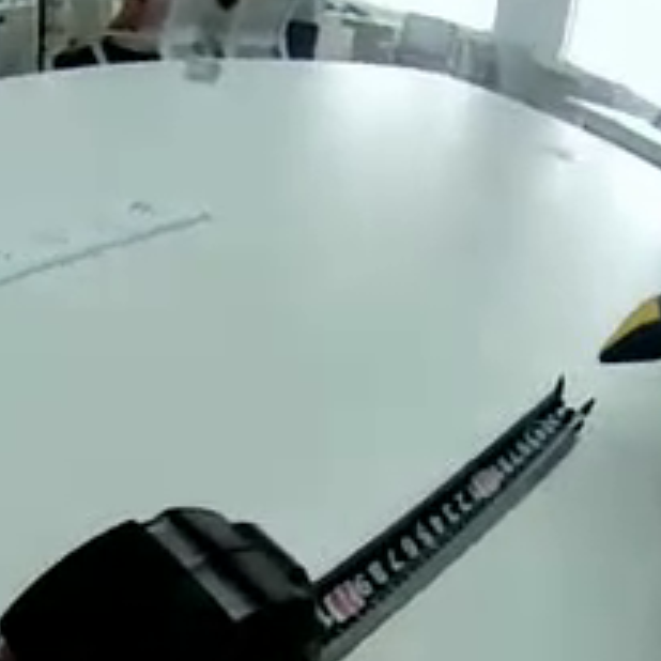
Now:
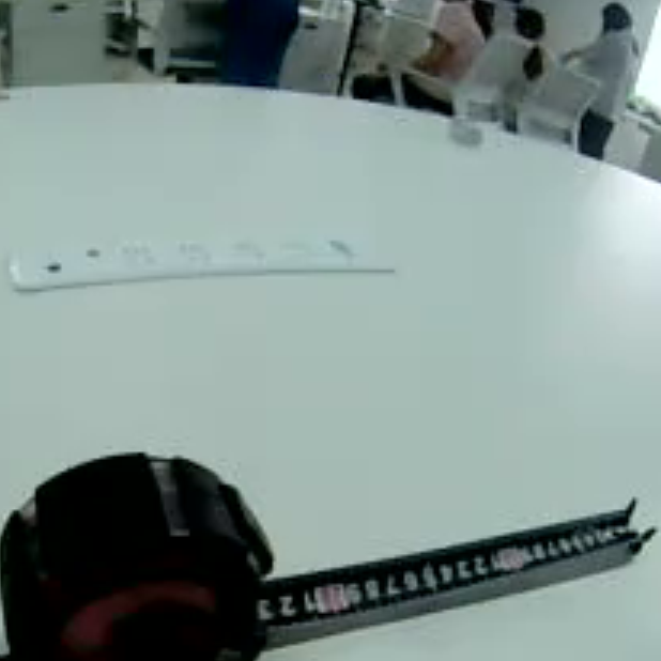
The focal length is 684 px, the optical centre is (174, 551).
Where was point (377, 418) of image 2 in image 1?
[273, 378]
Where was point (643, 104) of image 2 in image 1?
[340, 1]
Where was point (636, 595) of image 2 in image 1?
[600, 476]
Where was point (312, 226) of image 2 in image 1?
[101, 196]
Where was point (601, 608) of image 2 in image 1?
[577, 503]
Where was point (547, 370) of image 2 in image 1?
[401, 274]
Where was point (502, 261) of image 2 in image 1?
[300, 180]
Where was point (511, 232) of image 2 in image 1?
[293, 150]
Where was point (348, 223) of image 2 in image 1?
[134, 183]
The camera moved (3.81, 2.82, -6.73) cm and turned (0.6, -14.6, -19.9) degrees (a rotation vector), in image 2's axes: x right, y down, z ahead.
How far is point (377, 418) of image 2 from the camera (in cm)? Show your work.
In image 1: (273, 378)
Lens distortion: too large to triangulate
Depth ~ 36.4 cm
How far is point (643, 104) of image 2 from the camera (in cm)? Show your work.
In image 1: (340, 1)
Lens distortion: too large to triangulate
Depth ~ 324.1 cm
